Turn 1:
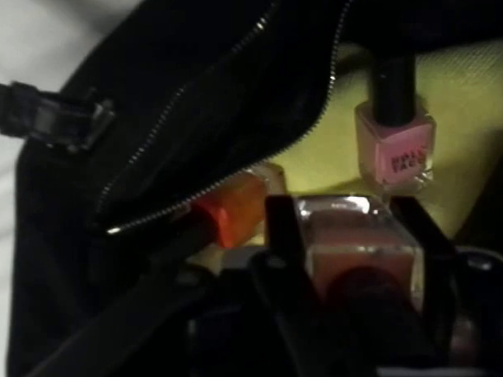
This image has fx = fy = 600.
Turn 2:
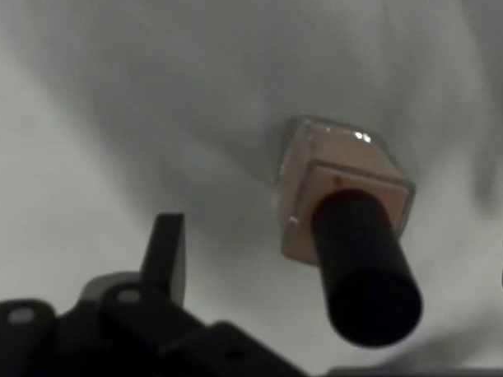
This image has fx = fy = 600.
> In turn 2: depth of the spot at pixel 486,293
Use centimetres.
Around 20.1 cm.
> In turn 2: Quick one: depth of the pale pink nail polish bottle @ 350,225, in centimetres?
Around 13.3 cm.
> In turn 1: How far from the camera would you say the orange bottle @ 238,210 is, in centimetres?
Around 27.8 cm.
